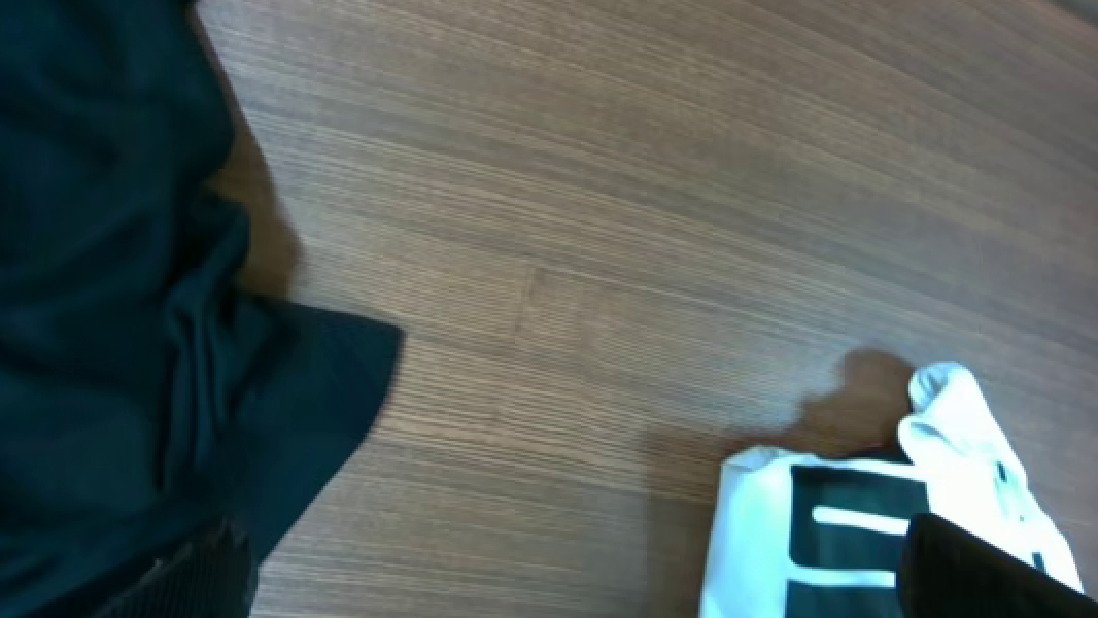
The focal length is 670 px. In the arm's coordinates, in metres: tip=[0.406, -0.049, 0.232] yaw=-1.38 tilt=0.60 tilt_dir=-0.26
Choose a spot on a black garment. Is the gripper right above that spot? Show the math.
Black garment: at (64, 291)
Where the gripper would land: (437, 414)
Error right in the image ≈ -0.138 m
Error up in the image ≈ 0.050 m
Image right, in the arm's axes = (cos(yaw), sin(yaw)) = (cos(-1.38), sin(-1.38)) = (0.190, -0.982)
Image up, in the arm's axes = (-sin(yaw), cos(yaw)) = (0.982, 0.190)
Move = error right * image right + error up * image up = -0.138 * (0.190, -0.982) + 0.050 * (0.982, 0.190) = (0.023, 0.145) m
New position = tip + move = (0.406, -0.049) + (0.023, 0.145) = (0.429, 0.096) m
Distance to move = sqrt(0.023^2 + 0.145^2) = 0.147 m
Lined up (within 0.02 m)? 0.147 >= 0.02, so no
